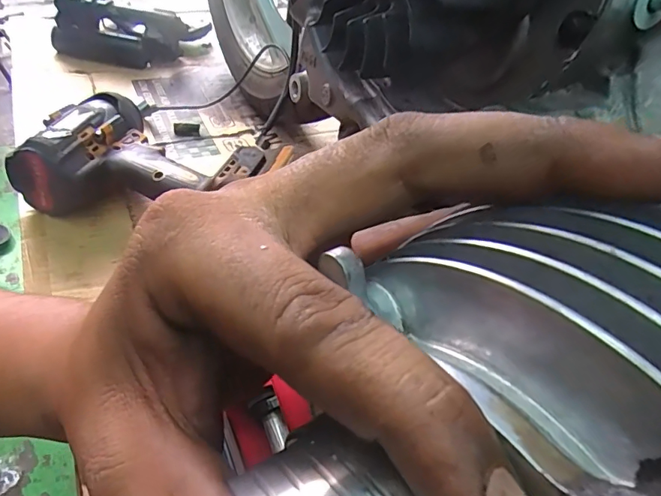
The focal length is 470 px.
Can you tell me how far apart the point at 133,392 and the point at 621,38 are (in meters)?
0.23

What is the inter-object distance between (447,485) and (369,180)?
2.41 inches

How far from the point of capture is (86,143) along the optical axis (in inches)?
16.00

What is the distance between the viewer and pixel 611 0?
205 mm

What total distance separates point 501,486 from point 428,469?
0.41 inches

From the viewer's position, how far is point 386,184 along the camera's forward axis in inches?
4.20

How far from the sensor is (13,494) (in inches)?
31.85

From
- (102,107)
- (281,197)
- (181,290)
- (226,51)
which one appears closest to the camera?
(181,290)

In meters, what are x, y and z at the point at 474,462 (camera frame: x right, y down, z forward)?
(0.020, 0.030, 0.072)

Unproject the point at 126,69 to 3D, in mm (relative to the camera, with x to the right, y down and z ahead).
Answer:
(-311, -273, 672)

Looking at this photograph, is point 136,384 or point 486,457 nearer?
point 486,457

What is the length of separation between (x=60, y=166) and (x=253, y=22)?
1.259 ft

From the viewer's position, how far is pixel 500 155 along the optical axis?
0.10 meters

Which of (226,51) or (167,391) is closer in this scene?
(167,391)

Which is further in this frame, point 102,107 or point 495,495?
point 102,107

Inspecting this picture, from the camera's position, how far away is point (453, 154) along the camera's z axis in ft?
0.34

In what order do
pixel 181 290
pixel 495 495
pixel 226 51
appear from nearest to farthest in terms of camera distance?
pixel 495 495, pixel 181 290, pixel 226 51

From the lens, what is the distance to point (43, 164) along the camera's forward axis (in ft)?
1.23

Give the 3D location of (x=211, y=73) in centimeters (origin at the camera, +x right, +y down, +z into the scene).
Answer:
(-18.8, -27.3, 71.3)

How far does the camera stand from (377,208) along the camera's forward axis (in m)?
0.11

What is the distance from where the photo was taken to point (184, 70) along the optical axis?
0.70 meters
